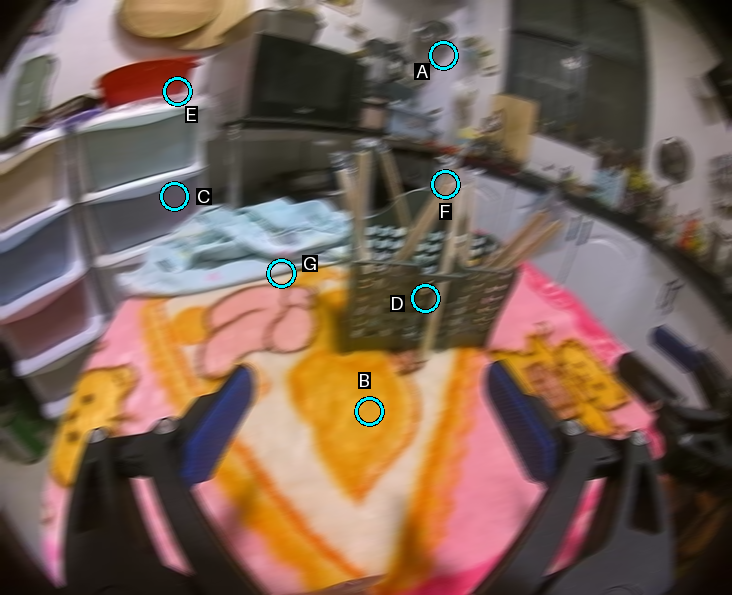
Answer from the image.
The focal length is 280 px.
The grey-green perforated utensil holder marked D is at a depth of 27.8 centimetres.
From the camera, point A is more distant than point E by 86.8 centimetres.
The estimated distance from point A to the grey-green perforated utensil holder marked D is 192.3 centimetres.
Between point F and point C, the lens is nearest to point F.
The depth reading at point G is 41.2 centimetres.
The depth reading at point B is 23.2 centimetres.
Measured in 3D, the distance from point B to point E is 79.4 centimetres.
